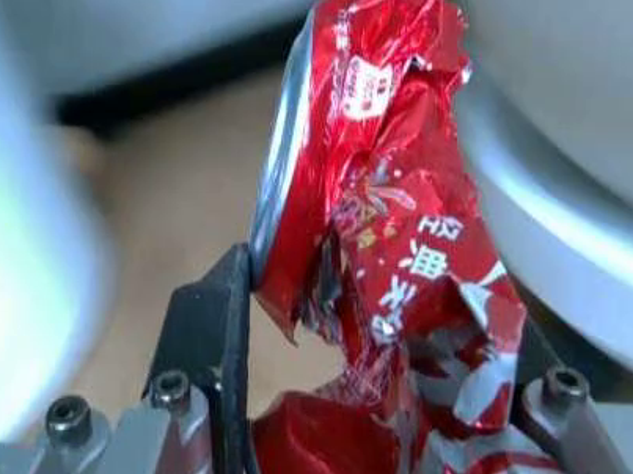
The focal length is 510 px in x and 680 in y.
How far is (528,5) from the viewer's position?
0.246 m

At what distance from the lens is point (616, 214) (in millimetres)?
272

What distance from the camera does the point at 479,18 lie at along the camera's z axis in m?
0.288

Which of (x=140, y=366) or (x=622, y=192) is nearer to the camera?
(x=622, y=192)

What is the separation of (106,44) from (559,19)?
703 millimetres

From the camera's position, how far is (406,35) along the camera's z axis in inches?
4.70

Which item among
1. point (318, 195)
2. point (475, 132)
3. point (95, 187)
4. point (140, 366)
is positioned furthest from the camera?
point (95, 187)

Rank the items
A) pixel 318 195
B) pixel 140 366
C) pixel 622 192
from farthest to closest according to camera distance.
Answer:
pixel 140 366
pixel 622 192
pixel 318 195

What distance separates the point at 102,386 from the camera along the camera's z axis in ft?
1.573

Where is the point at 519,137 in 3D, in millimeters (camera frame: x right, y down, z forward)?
(124, -45, 325)

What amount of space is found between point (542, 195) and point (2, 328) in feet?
1.503

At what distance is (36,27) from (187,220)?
38.6 centimetres

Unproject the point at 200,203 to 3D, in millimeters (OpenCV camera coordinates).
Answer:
(-143, -31, 617)

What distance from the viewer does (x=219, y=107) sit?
75.1cm

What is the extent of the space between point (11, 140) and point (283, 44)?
1.298 feet

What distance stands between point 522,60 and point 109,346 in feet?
1.417

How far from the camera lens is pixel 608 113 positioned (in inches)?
9.42

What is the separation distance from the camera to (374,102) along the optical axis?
11.6cm

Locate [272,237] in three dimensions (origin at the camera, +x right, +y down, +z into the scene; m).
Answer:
(-0.010, 0.000, 0.117)

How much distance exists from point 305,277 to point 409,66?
0.043m

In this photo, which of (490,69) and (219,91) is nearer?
(490,69)

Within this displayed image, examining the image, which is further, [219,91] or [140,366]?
[219,91]

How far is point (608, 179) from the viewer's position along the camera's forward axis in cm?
26.8
